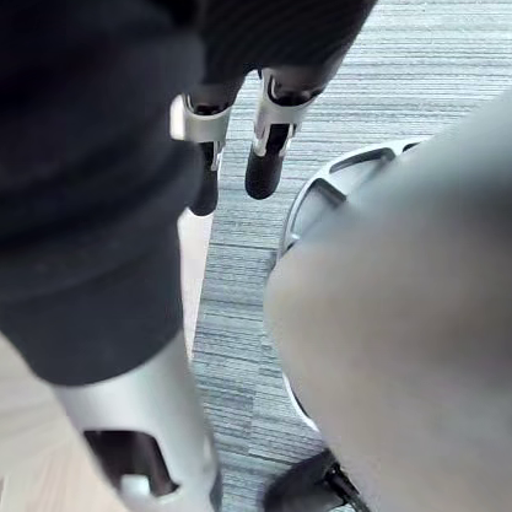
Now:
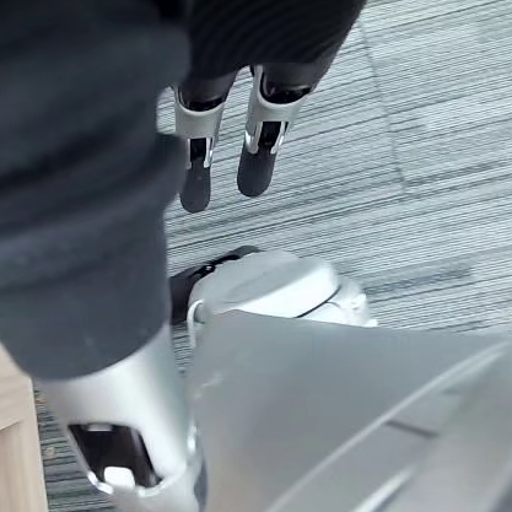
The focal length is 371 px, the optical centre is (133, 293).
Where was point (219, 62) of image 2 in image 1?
on the gripper
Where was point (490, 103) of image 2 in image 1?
out of view
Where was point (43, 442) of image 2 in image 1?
hidden
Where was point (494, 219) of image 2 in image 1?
out of view
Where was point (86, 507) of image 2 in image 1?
hidden
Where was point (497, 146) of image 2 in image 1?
out of view
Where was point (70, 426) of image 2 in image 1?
on the gripper
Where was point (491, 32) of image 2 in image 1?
out of view
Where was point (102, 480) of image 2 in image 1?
on the gripper
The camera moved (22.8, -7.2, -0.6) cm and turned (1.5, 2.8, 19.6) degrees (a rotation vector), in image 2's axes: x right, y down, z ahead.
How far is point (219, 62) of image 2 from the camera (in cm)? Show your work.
Same point in image 1: it moves with the camera, so can't triangulate
Depth by eye ≈ 8.1 cm
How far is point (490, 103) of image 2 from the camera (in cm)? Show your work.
Same point in image 1: out of view, so can't triangulate
Depth by eye ≈ 50.1 cm
